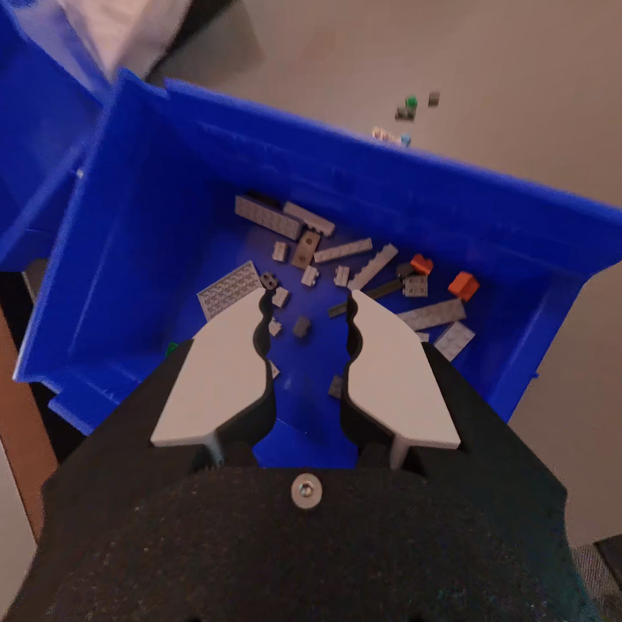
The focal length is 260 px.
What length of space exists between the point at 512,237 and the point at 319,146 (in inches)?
4.48

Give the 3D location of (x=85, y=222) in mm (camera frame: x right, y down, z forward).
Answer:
(-149, -58, 172)

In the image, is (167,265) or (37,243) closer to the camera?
(167,265)

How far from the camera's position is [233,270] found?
250 mm

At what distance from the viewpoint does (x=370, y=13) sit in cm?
23.4

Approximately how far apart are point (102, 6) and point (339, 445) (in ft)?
1.529

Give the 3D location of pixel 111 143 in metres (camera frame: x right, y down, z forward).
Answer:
(-0.127, -0.107, 0.167)

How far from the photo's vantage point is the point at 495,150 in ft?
0.679

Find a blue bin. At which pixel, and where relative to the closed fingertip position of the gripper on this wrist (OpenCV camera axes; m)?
(188,161), offset (-0.099, -0.114, 0.071)

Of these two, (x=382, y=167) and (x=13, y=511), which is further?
(x=13, y=511)

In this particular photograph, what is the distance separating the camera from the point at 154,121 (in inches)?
7.14

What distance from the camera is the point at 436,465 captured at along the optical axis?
0.057 metres

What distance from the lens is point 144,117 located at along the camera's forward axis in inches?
6.87

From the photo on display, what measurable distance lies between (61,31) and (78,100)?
64 mm

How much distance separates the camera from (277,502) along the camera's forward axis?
0.047m

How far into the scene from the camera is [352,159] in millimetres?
138

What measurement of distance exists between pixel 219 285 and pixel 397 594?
0.793 ft

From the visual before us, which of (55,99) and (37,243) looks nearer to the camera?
(37,243)

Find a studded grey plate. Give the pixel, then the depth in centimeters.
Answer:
(226, 289), 24.6 centimeters
